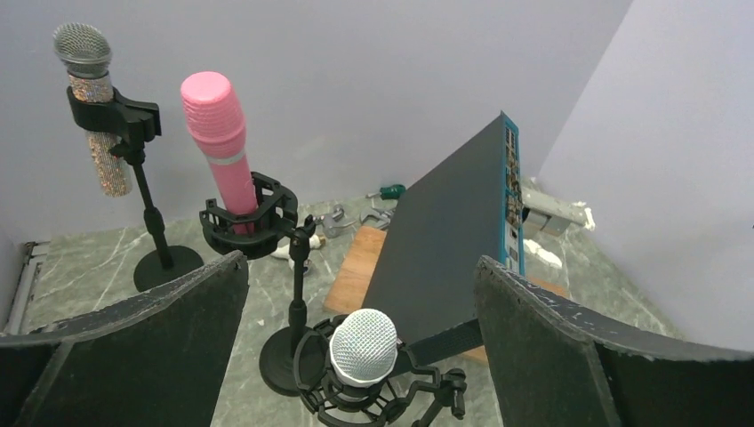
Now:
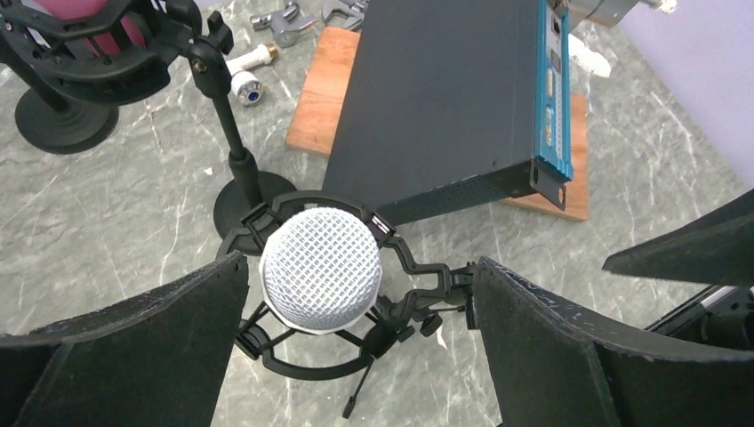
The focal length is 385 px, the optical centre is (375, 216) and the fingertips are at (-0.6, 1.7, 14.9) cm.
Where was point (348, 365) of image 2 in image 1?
[368, 423]
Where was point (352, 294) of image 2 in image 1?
[383, 350]
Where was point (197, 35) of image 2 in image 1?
[296, 226]
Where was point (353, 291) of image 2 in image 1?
[382, 348]
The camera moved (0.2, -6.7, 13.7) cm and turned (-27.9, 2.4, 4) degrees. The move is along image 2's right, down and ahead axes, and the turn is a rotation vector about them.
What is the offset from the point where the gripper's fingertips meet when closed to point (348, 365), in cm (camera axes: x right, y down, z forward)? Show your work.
Same point in image 1: (368, 423)
Lens distortion: small
Corrected for the turn = (368, 423) rotated by (27.9, -2.4, -4) degrees = (360, 219)
Disparity in y = 219 - 365 = -146 px
Pixels from centre = 219 - 216 = 3 px
Depth = (focal length * move down - pixels from centre * move ahead) / disparity = (385 * (-6.7) - 3 * 13.7) / (-146) = (-2579.5 - 41.1) / (-146) = -2620.6 / (-146) = 17.9 cm
Right of the camera = (x - centre x) * depth / focal length = (348 - 375) * 17.9 / 385 = -1.3 cm
Down from the camera = (y - centre y) * depth / focal length = (365 - 216) * 17.9 / 385 = 6.9 cm
From the fingertips = (right, down, depth) - fingertips = (-1.3, 6.9, 17.9) - (-0.6, 1.7, 14.9) = (-0.7, 5.2, 3.0) cm
Between the fingers? no
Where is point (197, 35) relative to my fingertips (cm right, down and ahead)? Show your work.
Same point in image 1: (296, 226)
Lens distortion: small
Corrected for the turn = (296, 226) rotated by (27.9, -2.4, -4) degrees = (263, 31)
Disparity in x = 263 - 197 = 66 px
Pixels from centre = 263 - 375 = -112 px
Depth = (focal length * move right - pixels from centre * move ahead) / disparity = (385 * 0.2 - (-112) * 13.7) / 66 = (77 - (-1534.4)) / 66 = 1611.4 / 66 = 24.4 cm
Right of the camera ~ -11.4 cm
Down from the camera ~ -11.6 cm
From the fingertips = (right, down, depth) - fingertips = (-11.4, -11.6, 24.4) - (-0.6, 1.7, 14.9) = (-10.8, -13.3, 9.5) cm
Between the fingers? no
